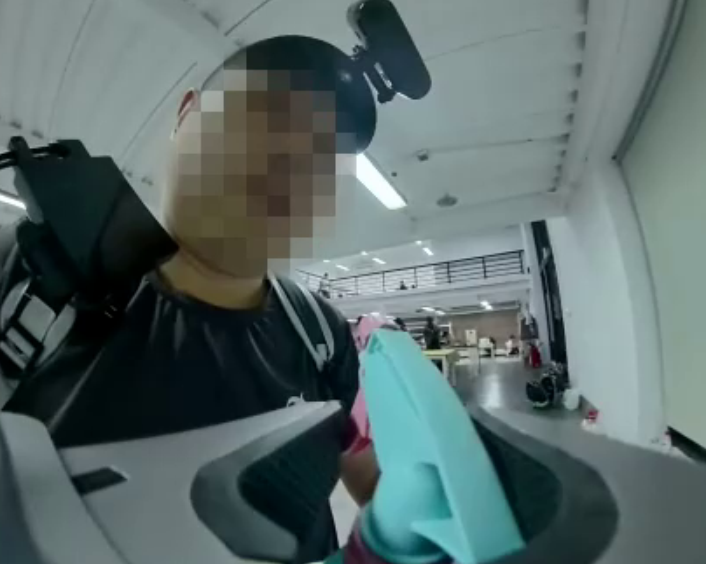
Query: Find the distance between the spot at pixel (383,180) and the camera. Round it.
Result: 201 centimetres
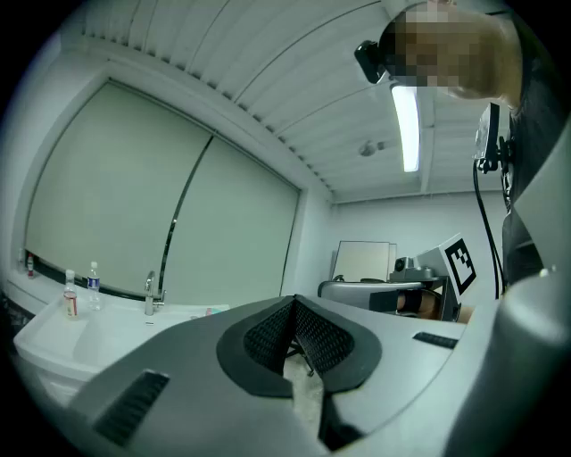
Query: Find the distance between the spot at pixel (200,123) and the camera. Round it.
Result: 126 centimetres
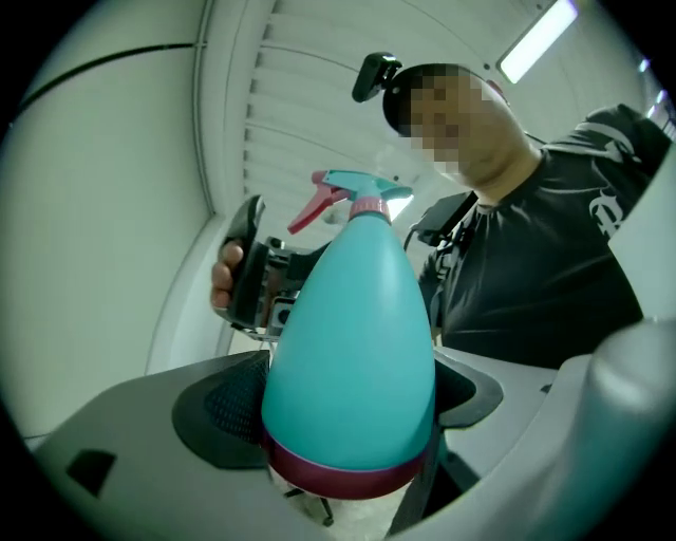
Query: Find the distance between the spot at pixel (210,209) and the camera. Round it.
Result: 162 centimetres
